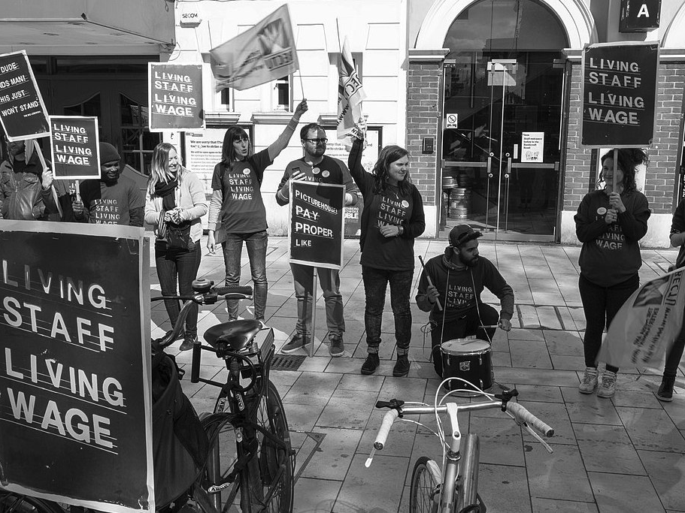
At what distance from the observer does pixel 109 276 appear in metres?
2.23

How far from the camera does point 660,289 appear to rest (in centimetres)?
470

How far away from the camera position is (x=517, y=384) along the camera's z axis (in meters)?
5.76

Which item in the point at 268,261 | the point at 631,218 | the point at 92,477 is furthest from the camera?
the point at 268,261

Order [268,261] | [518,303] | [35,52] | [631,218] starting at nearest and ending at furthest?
[631,218] → [518,303] → [268,261] → [35,52]

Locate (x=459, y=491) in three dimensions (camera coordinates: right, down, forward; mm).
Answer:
(460, 928, 2736)

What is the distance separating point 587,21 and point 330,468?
9179 mm

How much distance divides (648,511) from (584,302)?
201cm

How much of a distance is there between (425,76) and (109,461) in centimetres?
1013

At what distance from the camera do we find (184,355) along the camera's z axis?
6591 mm

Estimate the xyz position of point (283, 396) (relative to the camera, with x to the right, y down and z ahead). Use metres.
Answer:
(-0.47, 1.12, 5.54)

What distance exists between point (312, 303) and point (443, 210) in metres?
6.04

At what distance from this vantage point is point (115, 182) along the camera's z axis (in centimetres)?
664

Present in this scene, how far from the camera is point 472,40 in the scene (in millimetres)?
11484

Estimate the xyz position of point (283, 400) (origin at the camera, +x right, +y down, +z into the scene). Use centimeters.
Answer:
(-46, 112, 543)

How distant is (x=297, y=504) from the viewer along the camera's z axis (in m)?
3.96

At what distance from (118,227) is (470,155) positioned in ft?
33.3

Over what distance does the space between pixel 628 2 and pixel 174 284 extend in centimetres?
821

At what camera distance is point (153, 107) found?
26.7ft

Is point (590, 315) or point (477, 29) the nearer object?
point (590, 315)

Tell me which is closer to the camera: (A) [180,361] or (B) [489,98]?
(A) [180,361]

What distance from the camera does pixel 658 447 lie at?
4.57 metres

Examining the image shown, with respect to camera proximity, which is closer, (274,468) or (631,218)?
(274,468)
